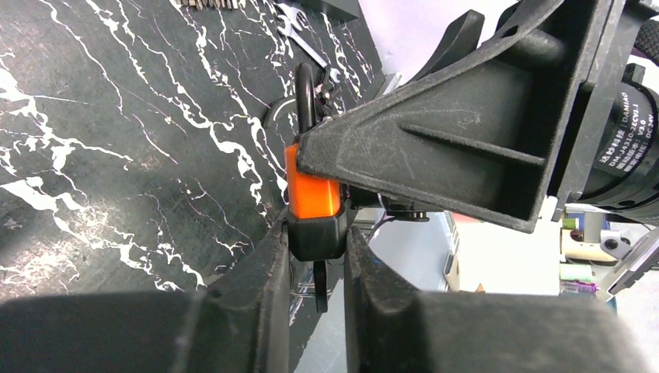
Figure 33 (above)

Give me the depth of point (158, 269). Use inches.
11.3

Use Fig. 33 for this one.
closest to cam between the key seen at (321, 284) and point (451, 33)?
key seen at (321, 284)

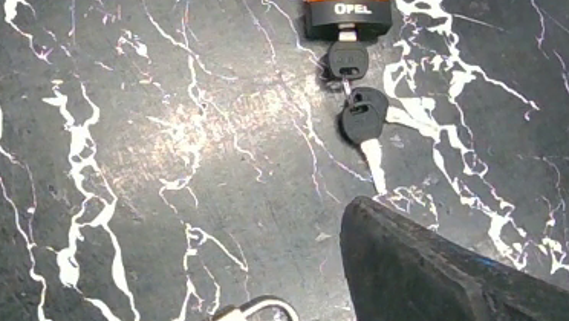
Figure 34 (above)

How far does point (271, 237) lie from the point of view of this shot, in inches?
14.8

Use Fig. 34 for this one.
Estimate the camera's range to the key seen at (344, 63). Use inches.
15.1

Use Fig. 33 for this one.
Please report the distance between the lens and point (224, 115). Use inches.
13.5

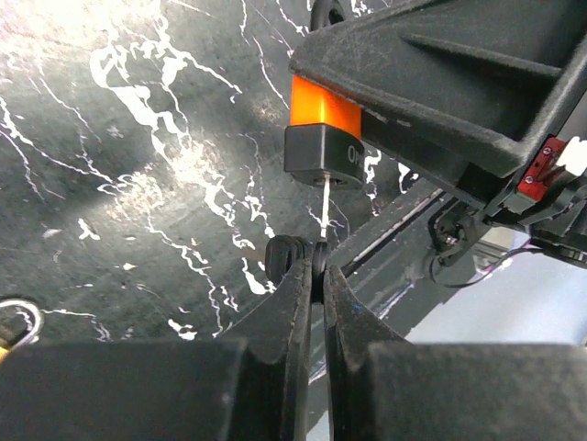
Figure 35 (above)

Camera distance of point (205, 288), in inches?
12.0

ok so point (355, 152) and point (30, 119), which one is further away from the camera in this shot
point (30, 119)

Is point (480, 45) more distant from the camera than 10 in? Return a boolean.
false

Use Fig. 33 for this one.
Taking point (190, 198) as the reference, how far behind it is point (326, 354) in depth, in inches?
6.1

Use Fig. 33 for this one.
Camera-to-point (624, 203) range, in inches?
6.2

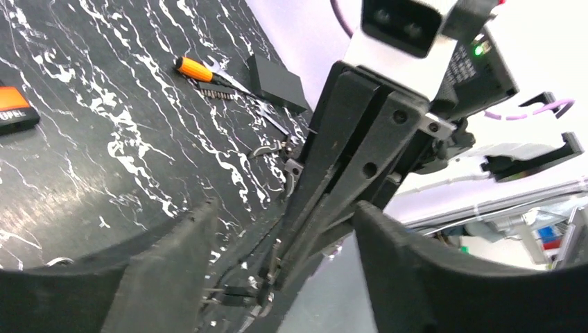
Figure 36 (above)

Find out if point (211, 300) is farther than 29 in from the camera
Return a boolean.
false

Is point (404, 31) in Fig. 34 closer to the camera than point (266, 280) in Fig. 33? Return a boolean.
false

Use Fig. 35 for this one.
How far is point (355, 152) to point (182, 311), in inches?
8.2

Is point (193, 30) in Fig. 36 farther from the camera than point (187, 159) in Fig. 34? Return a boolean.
true

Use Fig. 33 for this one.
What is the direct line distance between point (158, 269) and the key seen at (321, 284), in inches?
8.3

